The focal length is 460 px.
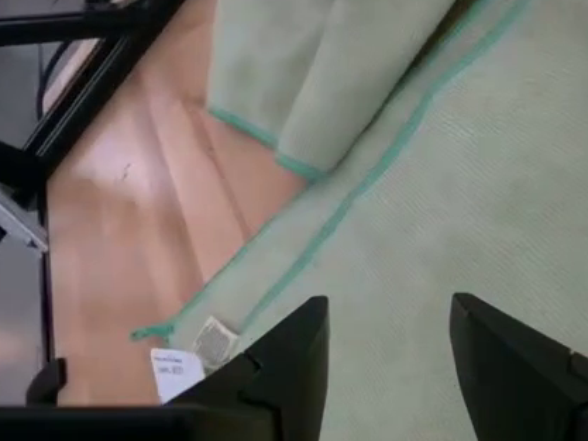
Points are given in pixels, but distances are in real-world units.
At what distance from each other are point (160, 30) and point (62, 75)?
18.1cm

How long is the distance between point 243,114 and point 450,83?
0.144 meters

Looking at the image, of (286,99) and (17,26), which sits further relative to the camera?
(17,26)

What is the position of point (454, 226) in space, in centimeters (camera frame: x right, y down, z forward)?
(7.3, 0.3, 19.8)

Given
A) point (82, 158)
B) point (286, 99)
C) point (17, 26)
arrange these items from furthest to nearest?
1. point (82, 158)
2. point (17, 26)
3. point (286, 99)

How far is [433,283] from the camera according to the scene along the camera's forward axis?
0.196m

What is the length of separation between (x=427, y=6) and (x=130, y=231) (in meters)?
0.291

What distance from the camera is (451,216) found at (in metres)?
0.201

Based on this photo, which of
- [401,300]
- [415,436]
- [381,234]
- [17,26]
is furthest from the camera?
[17,26]

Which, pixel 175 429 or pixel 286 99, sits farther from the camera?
pixel 286 99

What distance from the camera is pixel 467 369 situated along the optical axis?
0.289 feet

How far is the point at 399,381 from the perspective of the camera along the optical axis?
0.628ft

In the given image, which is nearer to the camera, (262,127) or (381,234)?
(381,234)

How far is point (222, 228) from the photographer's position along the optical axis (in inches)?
12.32

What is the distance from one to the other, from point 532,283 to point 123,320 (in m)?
0.296

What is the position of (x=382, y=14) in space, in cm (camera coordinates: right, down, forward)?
(4.5, -10.4, 22.8)

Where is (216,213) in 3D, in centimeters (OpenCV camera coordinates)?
(-5.3, -0.5, 32.4)

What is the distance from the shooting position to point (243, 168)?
0.320 metres

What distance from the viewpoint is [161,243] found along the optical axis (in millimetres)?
358

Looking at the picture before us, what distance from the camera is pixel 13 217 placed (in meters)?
0.500

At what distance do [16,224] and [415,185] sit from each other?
1.459 ft

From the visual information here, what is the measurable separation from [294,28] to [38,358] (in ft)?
1.178

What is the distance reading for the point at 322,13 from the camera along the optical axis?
11.36 inches
